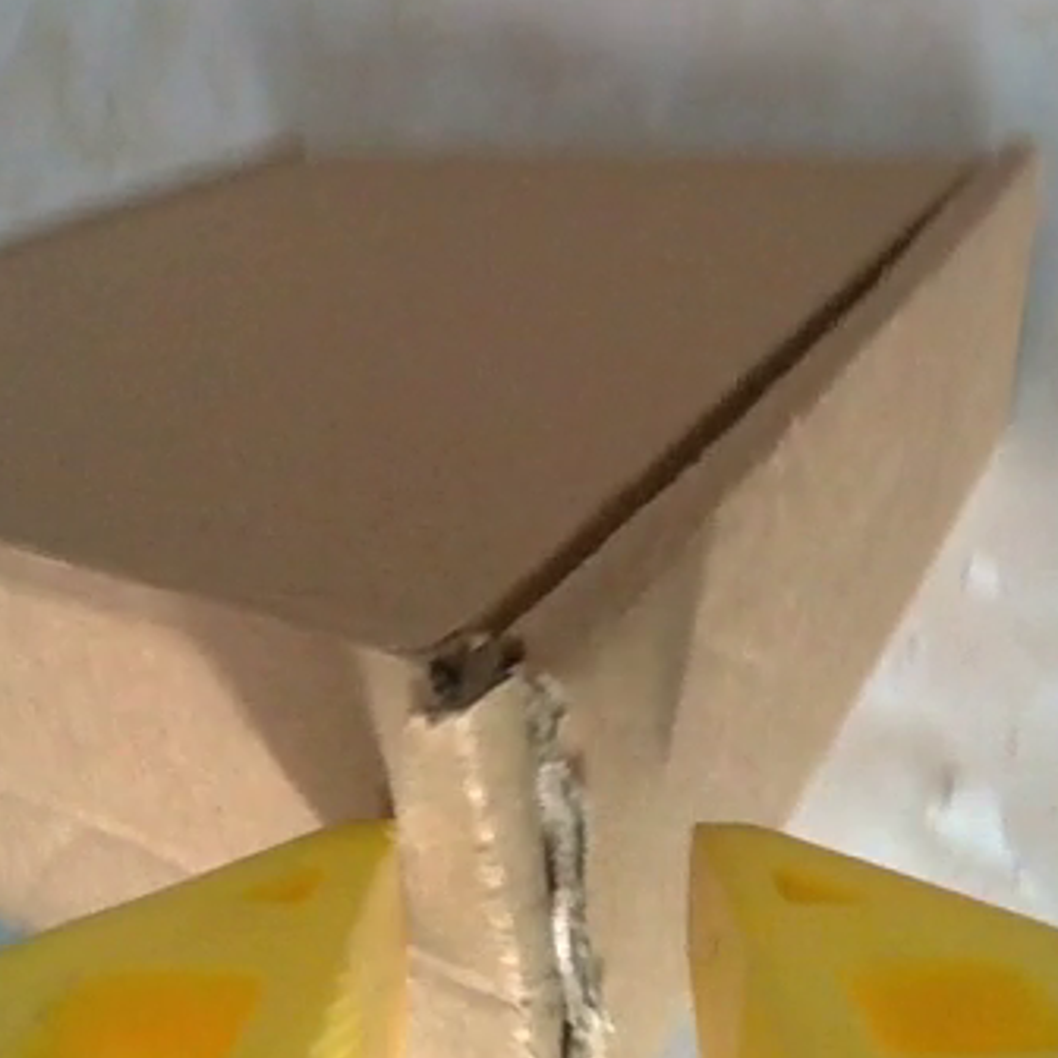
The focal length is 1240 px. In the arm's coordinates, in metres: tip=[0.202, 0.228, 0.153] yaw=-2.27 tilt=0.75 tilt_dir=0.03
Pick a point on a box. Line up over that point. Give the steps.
Box: at (499, 505)
Going straight down, the gripper lands at: (553, 884)
Offset right in the picture ≈ -0.004 m
Offset up in the picture ≈ 0.028 m
Picture right, in the arm's axes = (cos(yaw), sin(yaw)) = (cos(-2.27), sin(-2.27)) = (-0.644, -0.765)
Picture up, in the arm's axes = (-sin(yaw), cos(yaw)) = (0.765, -0.644)
Move = offset right · picture right + offset up · picture up = -0.004 · (-0.644, -0.765) + 0.028 · (0.765, -0.644) = (0.024, -0.015) m
Goal = tip + move = (0.202, 0.228) + (0.024, -0.015) = (0.226, 0.213) m
Distance to move = √(0.024² + (-0.015)²) = 0.028 m
Lined up before the move (within 0.02 m)? 0.028 ≥ 0.02, so no
